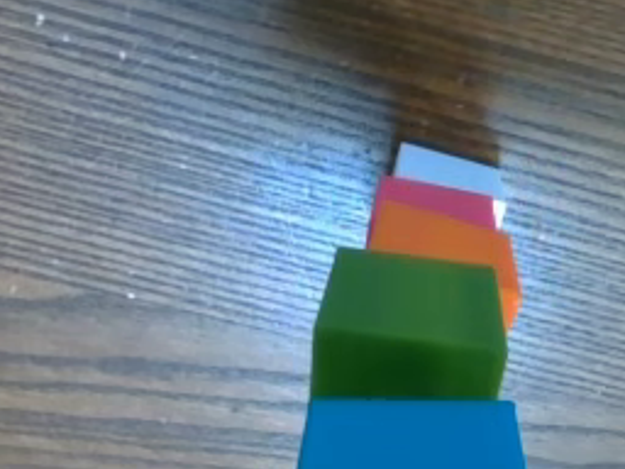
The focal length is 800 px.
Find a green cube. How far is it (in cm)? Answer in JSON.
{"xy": [406, 335], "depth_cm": 10.8}
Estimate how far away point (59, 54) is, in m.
0.191
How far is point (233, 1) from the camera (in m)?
0.184
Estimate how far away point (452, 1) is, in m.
0.183
